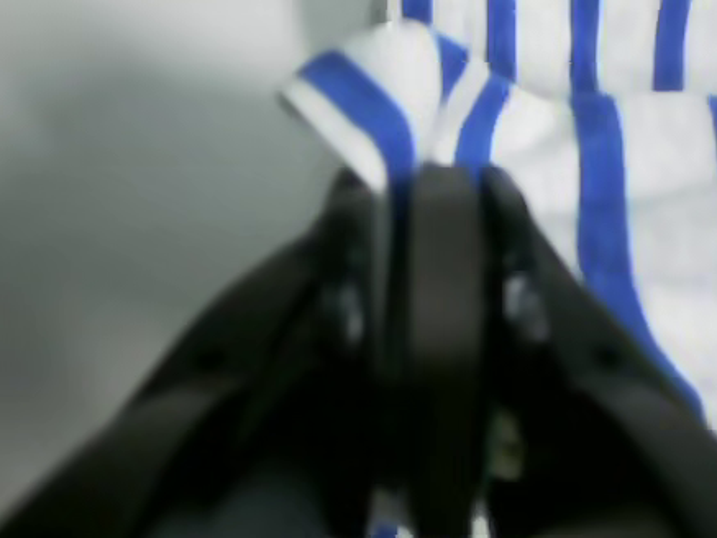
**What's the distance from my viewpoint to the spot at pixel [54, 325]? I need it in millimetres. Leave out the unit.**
212

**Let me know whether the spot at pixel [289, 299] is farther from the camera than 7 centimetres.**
Yes.

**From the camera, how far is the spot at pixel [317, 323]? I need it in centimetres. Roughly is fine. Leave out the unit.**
9

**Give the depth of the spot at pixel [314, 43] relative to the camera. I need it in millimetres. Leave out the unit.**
197

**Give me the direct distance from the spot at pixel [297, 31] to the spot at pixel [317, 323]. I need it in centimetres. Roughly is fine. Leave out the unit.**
12

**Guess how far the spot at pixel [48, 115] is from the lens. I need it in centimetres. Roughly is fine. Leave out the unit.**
21

